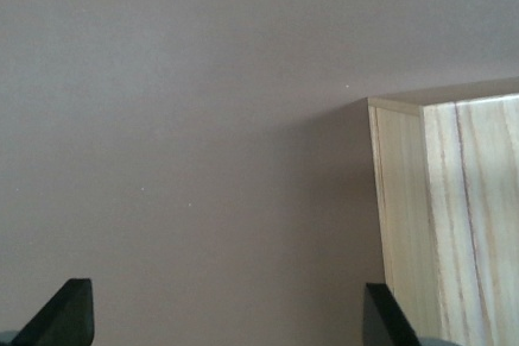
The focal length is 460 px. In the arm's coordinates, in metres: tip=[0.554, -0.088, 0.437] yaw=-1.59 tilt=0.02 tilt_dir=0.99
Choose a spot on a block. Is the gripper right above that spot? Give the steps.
Block: at (506, 175)
Where the gripper would land: (257, 157)
Offset right in the picture ≈ 0.218 m
Offset up in the picture ≈ 0.007 m (as if seen from straight overhead; perspective puts the point's pixel below the landing spot)
Picture right, in the arm's axes = (cos(yaw), sin(yaw)) = (cos(-1.59), sin(-1.59)) = (-0.019, -1.000)
Picture up, in the arm's axes = (-sin(yaw), cos(yaw)) = (1.000, -0.019)
Move = offset right × picture right + offset up × picture up = 0.218 × (-0.019, -1.000) + 0.007 × (1.000, -0.019) = (0.003, -0.218) m
New position = tip + move = (0.554, -0.088) + (0.003, -0.218) = (0.557, -0.306) m
Length of the move = √(0.003² + (-0.218)²) = 0.218 m
Lined up (within 0.02 m)? 0.218 ≥ 0.02, so no
